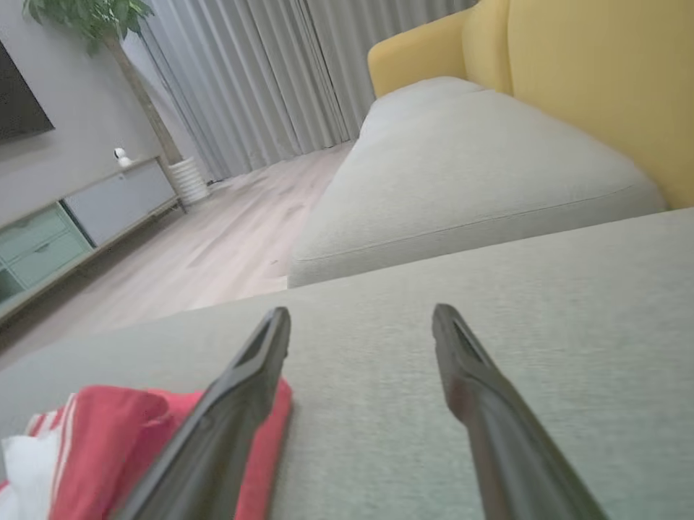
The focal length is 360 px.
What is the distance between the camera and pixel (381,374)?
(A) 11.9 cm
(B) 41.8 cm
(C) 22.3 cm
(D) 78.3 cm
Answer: C
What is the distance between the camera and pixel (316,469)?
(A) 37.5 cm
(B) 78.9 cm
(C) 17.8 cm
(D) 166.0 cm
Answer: C
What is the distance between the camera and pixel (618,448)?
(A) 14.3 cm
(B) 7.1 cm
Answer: A
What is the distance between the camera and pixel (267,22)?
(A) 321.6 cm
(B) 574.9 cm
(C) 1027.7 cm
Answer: A
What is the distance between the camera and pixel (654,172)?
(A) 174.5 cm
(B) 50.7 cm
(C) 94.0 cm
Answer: B
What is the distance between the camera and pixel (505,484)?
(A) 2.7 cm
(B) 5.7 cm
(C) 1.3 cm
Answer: B
